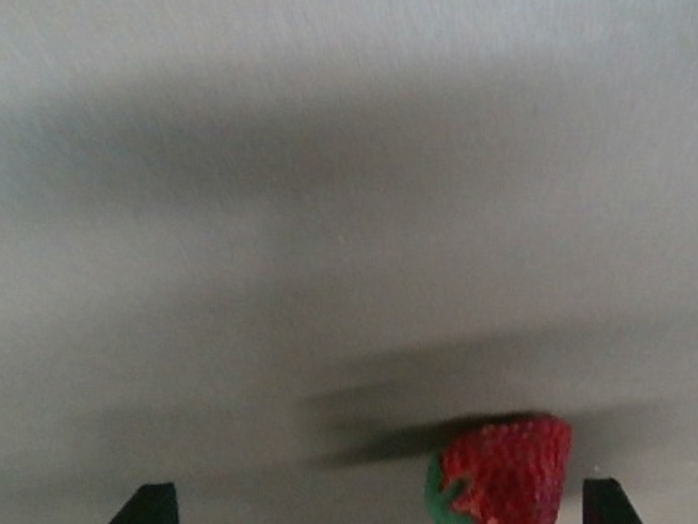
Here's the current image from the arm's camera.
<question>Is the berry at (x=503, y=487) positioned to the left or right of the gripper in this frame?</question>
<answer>right</answer>
